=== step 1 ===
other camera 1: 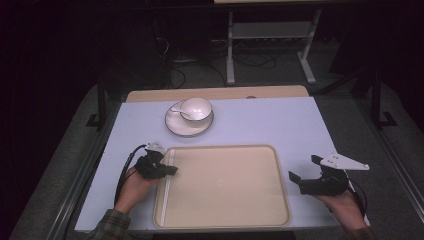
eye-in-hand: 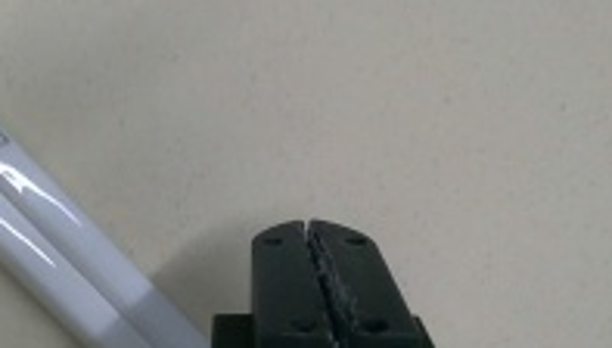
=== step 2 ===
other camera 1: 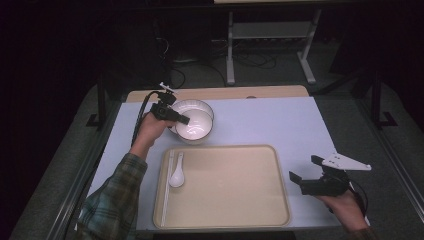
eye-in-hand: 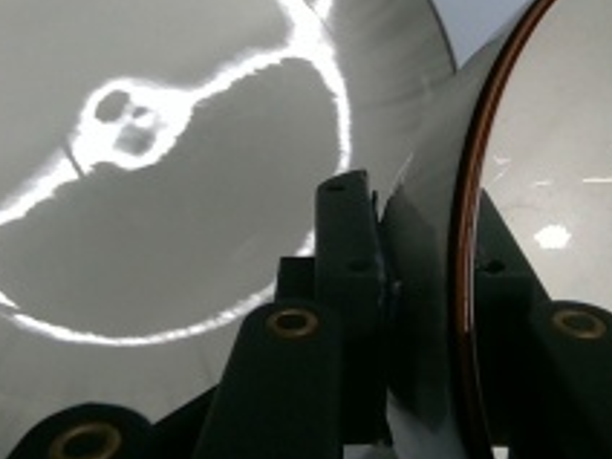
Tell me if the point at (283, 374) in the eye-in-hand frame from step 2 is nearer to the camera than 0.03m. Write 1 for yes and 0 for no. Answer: 0
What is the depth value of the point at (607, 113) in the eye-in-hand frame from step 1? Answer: 0.157m.
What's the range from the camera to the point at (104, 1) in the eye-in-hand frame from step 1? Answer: 0.134m.
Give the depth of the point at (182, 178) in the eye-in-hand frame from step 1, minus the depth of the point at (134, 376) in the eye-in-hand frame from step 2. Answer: -0.035m.
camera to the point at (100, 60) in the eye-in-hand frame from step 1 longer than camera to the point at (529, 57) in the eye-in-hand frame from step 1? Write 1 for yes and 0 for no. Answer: 0
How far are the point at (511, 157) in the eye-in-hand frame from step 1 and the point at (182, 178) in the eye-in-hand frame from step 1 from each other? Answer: 0.069m.
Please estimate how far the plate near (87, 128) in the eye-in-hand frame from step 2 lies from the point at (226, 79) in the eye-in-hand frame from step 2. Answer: 0.042m.
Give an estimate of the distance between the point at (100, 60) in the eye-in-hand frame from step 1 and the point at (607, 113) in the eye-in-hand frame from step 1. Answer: 0.110m.
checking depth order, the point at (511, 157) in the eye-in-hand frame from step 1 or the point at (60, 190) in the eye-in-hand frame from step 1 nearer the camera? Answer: The point at (60, 190) in the eye-in-hand frame from step 1.
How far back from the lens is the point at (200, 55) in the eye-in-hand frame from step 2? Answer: 0.188m.
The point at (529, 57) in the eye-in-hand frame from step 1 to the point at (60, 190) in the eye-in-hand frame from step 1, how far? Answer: 0.105m.
